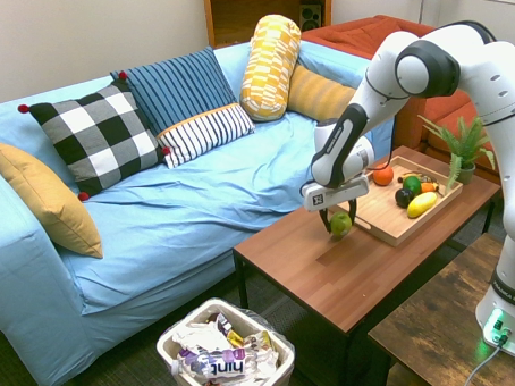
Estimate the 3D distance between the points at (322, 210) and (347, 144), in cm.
33.4
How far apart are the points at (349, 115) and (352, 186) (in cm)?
35.0
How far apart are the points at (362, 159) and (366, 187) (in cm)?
19.8
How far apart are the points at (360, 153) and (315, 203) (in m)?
0.229
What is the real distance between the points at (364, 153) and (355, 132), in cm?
15.1
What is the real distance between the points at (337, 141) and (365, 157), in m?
0.132
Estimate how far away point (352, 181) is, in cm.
128.4
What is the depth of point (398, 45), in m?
0.890
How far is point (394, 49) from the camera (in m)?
0.896
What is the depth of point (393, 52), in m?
0.898
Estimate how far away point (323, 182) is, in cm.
111.4
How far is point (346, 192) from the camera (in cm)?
130.8
